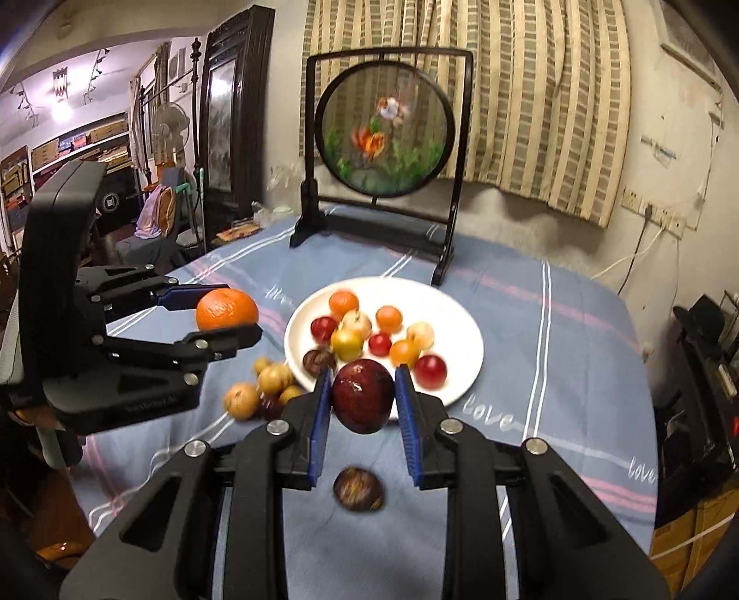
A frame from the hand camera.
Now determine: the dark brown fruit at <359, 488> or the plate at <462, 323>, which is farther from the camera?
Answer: the plate
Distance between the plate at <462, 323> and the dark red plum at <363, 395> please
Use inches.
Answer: 12.4 in
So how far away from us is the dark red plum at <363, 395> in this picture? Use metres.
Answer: 0.105 m
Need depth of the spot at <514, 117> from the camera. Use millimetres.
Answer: 732 mm
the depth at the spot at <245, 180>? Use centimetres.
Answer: 148.1 cm
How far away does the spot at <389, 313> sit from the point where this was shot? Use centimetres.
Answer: 38.4 cm
